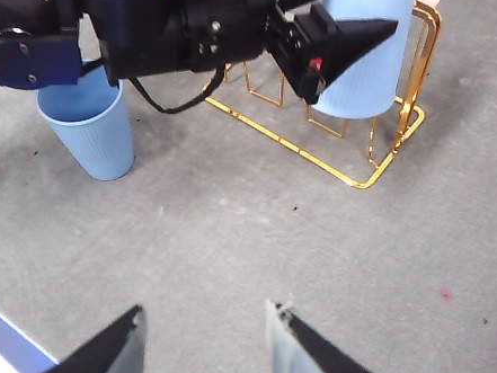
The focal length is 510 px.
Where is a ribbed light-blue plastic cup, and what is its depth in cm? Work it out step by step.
Position in the image: (87, 133)
Edges: (61, 140), (128, 115)
Span in pixels = √((128 − 61)² + (140 − 115)²) = 72 px
True span ≈ 6.7 cm
Distance = focal length × true span / span in pixels = 510 × 6.7 / 72 = 47.5 cm
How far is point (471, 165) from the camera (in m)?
0.518
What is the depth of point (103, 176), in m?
0.544
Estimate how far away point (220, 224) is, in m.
0.512
